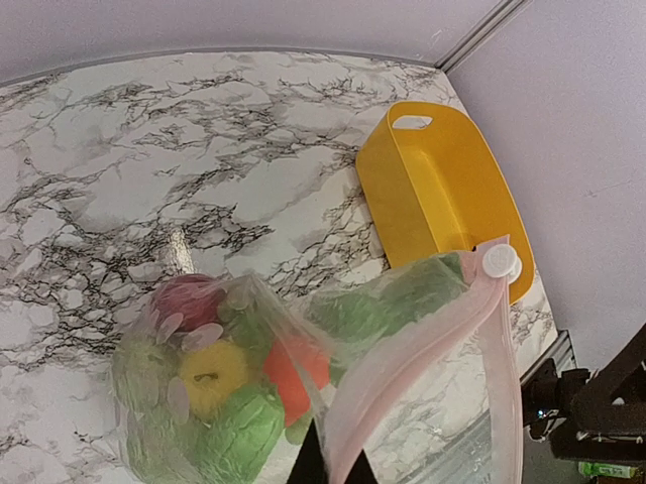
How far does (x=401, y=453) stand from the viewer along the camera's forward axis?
0.404 m

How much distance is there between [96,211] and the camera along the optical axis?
0.333m

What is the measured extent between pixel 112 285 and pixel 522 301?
0.694 meters

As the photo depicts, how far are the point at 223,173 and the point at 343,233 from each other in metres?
0.180

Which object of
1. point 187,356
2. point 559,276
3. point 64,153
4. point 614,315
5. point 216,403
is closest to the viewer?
point 216,403

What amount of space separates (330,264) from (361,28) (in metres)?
0.469

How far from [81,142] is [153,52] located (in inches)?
7.55

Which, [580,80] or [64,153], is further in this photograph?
[580,80]

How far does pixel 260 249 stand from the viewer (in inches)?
16.13

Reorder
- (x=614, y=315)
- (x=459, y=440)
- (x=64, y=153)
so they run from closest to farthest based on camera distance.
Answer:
(x=64, y=153)
(x=459, y=440)
(x=614, y=315)

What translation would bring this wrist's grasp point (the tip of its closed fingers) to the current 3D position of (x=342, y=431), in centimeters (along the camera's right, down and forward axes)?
(0.2, -0.6, -1.4)

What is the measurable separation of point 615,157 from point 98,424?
91.3 centimetres

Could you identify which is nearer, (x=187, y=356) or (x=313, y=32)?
(x=187, y=356)

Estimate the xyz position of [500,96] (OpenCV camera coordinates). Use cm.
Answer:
(40.0, -35.8, 67.5)

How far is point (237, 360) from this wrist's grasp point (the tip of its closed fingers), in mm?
115

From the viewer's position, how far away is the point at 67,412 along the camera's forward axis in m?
0.257

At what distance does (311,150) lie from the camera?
48.7 cm

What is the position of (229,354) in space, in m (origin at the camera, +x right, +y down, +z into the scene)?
(-0.061, 0.064, 0.196)

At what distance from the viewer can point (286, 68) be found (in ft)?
1.698

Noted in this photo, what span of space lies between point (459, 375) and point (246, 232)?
1.262 feet

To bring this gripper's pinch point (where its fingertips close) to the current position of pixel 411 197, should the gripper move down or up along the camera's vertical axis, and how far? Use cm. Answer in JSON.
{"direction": "up", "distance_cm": 11.5}

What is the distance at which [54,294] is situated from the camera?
286 mm

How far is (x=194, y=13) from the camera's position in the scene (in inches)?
15.80

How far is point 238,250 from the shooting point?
1.302ft

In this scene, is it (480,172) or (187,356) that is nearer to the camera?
(187,356)

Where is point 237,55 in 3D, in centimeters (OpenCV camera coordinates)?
(-15.0, -31.7, 48.4)

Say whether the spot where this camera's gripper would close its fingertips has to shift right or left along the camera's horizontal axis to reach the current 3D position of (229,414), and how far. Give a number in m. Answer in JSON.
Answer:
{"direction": "left", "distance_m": 0.055}
